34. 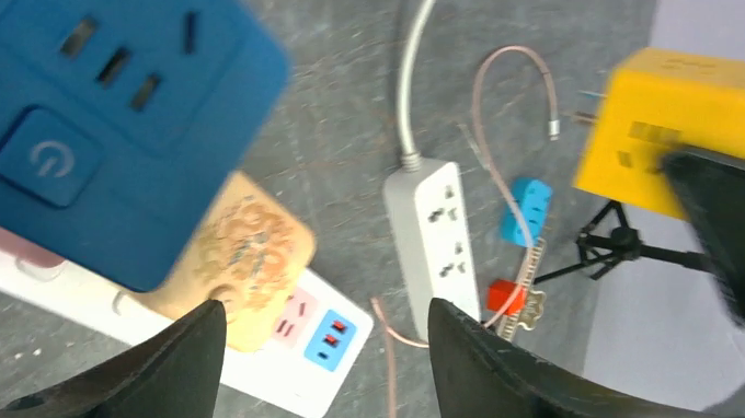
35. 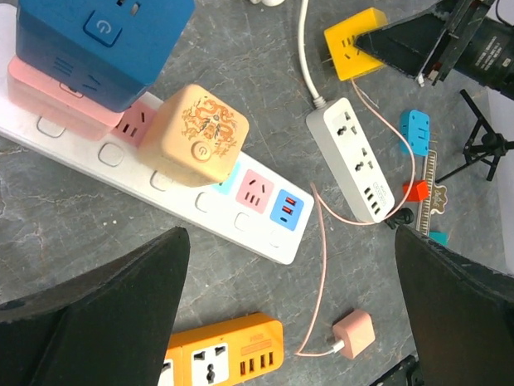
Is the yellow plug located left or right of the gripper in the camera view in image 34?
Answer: right
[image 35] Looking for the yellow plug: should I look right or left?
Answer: right
